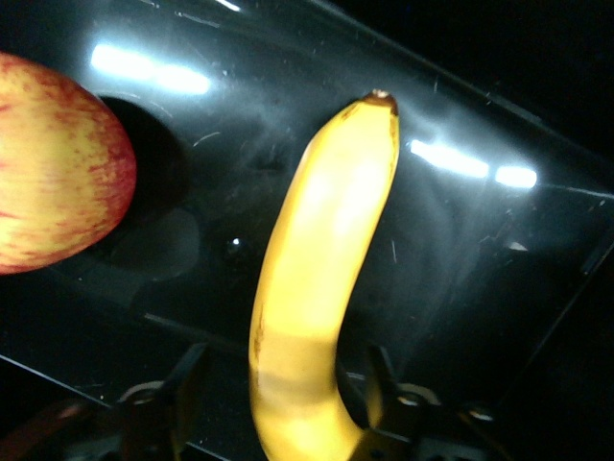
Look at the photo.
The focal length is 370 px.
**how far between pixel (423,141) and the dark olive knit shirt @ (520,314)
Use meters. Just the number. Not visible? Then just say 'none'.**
none

**Find a banana. Give the pixel, then the depth in meters. Not visible? Then just say 'none'.**
(317,288), 0.132 m

